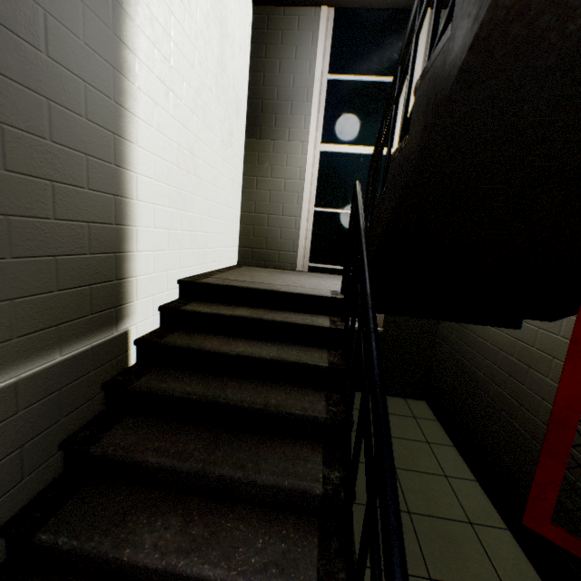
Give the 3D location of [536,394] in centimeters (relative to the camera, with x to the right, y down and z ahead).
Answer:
(192, 81, 227)

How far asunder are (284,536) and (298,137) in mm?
4155

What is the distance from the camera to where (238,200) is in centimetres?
405

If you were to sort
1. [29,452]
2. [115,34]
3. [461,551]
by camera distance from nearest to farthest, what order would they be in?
[29,452]
[115,34]
[461,551]

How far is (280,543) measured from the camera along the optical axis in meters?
1.27

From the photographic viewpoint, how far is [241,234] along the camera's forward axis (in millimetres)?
4258

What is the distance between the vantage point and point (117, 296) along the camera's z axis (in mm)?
1805

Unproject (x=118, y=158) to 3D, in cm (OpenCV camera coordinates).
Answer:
(-100, -77, 168)

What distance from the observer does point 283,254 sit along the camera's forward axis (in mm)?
4238

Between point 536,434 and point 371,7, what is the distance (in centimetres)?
490

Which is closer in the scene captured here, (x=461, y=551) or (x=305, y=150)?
(x=461, y=551)

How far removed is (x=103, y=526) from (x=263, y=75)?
15.5 feet

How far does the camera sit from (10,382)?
1.21 metres

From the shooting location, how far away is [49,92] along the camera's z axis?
124 cm

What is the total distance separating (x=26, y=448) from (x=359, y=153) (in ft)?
14.4

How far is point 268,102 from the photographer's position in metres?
3.93

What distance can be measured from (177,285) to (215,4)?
2.63 metres

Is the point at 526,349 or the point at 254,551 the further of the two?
the point at 526,349

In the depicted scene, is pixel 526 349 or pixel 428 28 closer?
pixel 526 349

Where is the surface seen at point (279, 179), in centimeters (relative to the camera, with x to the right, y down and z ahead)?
(-16, -156, 407)

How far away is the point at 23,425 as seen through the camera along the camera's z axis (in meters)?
1.29

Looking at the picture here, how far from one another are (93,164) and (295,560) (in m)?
2.08

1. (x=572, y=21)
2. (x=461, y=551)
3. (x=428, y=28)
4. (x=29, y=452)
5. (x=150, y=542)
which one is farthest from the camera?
(x=428, y=28)
